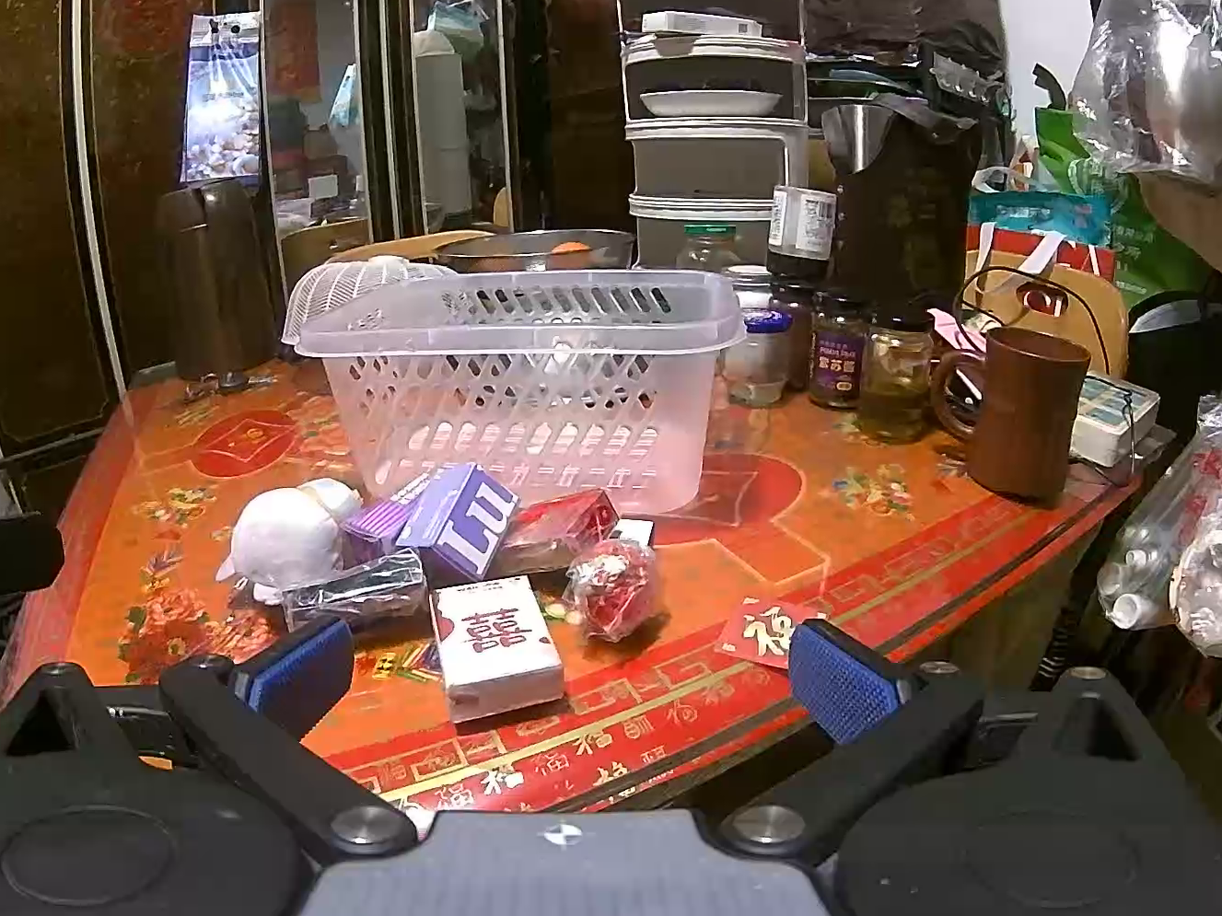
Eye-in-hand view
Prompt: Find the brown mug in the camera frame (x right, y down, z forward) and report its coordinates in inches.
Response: (12.5, -1.3, 16.2)

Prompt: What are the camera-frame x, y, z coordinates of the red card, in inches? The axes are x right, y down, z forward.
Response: (3.9, 3.4, 13.4)

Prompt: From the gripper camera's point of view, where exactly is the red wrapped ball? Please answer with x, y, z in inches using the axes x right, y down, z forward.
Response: (0.7, 2.4, 12.6)

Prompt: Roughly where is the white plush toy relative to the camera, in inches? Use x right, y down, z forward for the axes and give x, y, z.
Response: (-6.2, 1.5, 13.9)

